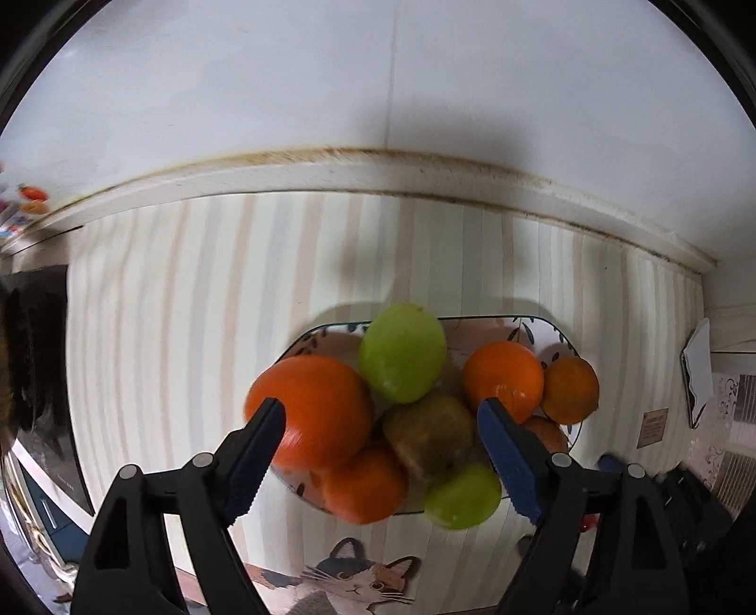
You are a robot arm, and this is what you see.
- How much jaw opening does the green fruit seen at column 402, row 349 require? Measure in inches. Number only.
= 2.0
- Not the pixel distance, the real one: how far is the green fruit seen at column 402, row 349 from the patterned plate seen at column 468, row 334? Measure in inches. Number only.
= 3.0
